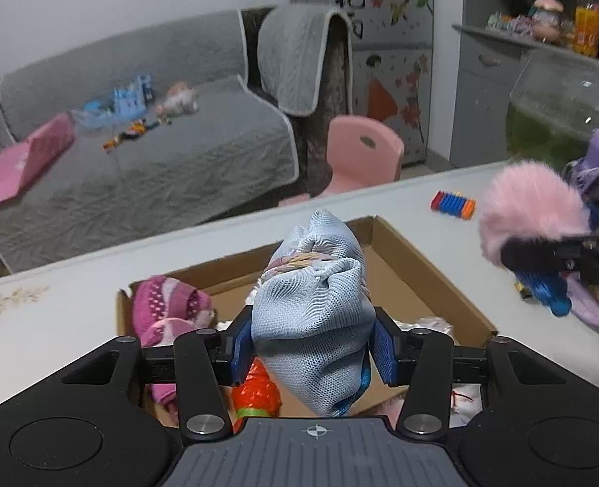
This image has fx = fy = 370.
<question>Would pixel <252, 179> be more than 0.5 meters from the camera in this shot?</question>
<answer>yep</answer>
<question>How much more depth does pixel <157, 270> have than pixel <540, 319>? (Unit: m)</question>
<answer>~0.120 meters</answer>
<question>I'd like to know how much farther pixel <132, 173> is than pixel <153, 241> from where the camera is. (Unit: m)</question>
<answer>~0.502 meters</answer>
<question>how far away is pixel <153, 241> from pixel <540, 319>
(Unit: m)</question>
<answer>~0.536 meters</answer>
